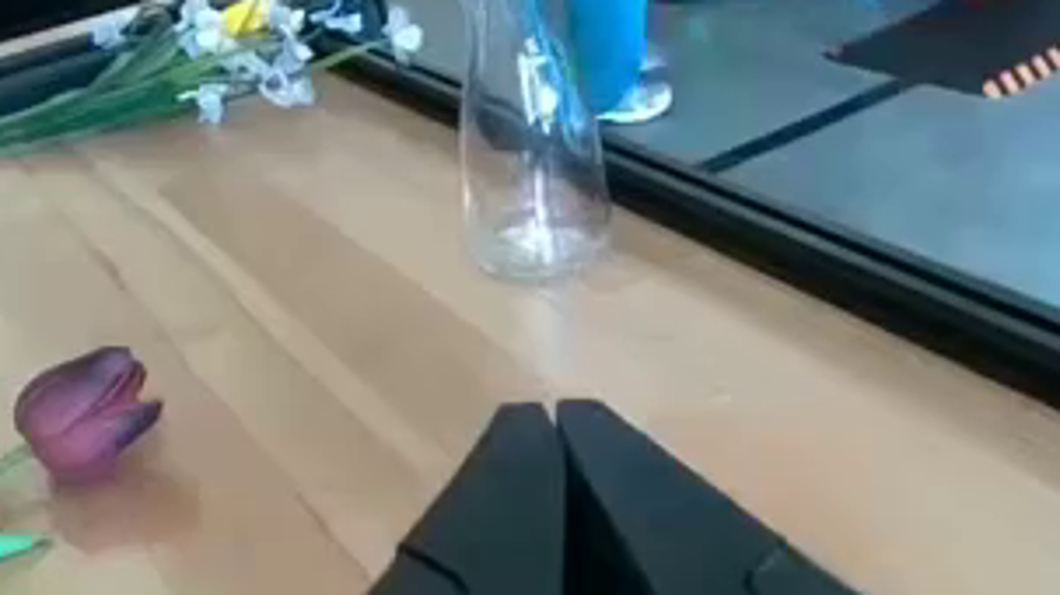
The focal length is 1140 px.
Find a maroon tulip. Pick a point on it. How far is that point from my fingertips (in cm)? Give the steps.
Where the fingertips would meet: pixel (529, 464), depth: about 10.9 cm
Maroon tulip: pixel (78, 414), depth: about 36.4 cm
Forward = object depth - fingertip depth = 36.4 - 10.9 = 25.5 cm
Right of the fingertips: about -12.0 cm
Down from the fingertips: about 2.8 cm
Straight-line distance = sqrt(forward^2 + right^2 + down^2) = sqrt(25.5^2 + (-12.0)^2 + 2.8^2) = 28.3 cm
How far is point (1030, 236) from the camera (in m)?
2.070
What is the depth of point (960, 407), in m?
0.340
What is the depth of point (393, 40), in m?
0.690
